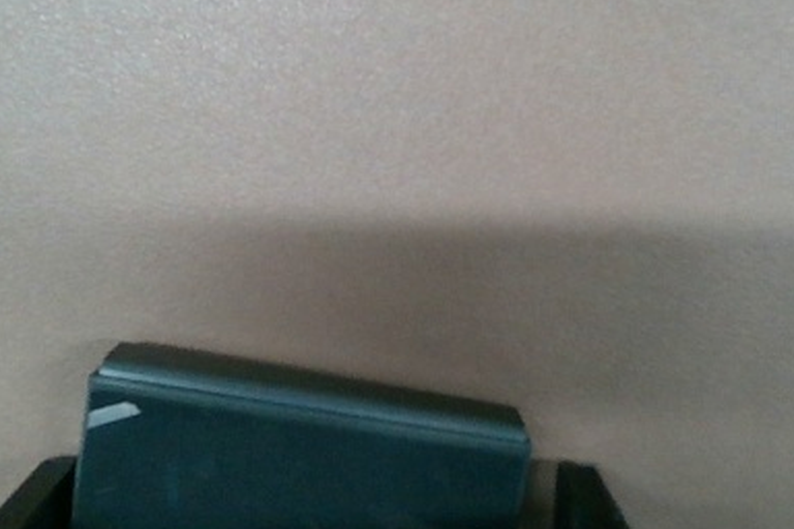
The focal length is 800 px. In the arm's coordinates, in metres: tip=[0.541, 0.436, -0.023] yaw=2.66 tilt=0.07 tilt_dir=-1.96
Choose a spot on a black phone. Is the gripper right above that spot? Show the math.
Black phone: at (296, 519)
Going straight down, the gripper lands at: (328, 484)
Offset right in the image ≈ -0.003 m
Offset up in the image ≈ 0.010 m (measured in the arm's xy plane; from this camera angle, the point appears below the landing spot)
Image right, in the arm's axes = (cos(yaw), sin(yaw)) = (cos(2.66), sin(2.66)) = (-0.886, 0.463)
Image up, in the arm's axes = (-sin(yaw), cos(yaw)) = (-0.463, -0.886)
Move = offset right × image right + offset up × image up = -0.003 × (-0.886, 0.463) + 0.010 × (-0.463, -0.886) = (-0.002, -0.010) m
New position = tip + move = (0.541, 0.436) + (-0.002, -0.010) = (0.539, 0.426) m
Length of the move = √((-0.002)² + (-0.010)²) = 0.010 m
Lined up (within 0.02 m)? 0.010 < 0.02, so yes
